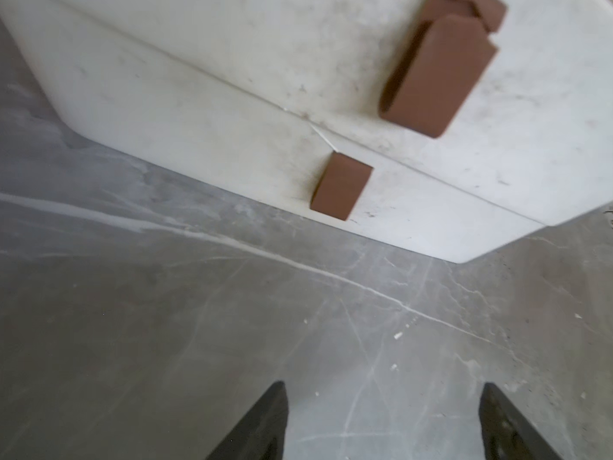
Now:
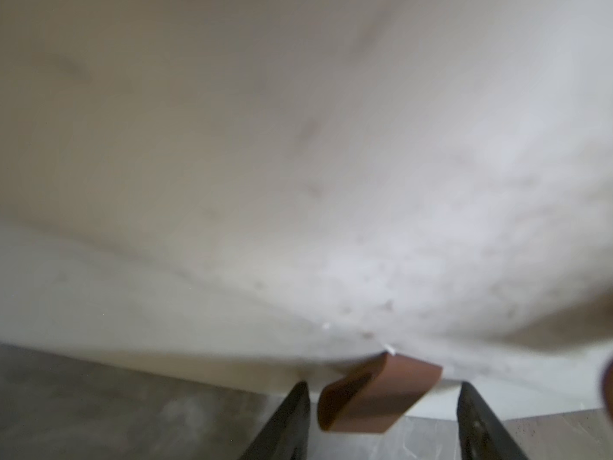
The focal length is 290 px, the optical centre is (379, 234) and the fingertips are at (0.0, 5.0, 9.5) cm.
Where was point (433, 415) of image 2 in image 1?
[408, 247]
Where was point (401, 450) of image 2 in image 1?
[383, 260]
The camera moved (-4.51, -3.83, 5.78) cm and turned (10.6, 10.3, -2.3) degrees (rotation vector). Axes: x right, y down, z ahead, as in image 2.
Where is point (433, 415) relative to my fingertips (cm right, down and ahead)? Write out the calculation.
In image 1: (408, 247)
Lens distortion: small, but non-square pixels can throw off triangulation
Estimated depth: about 14.3 cm
Right of the camera: about 2.6 cm
Down from the camera: about 8.3 cm
From the fingertips = (right, down, depth) - fingertips = (2.6, 8.3, 14.3) - (0.0, 5.0, 9.5) = (2.6, 3.3, 4.8) cm
If I closed now, would that point be between the fingertips? no
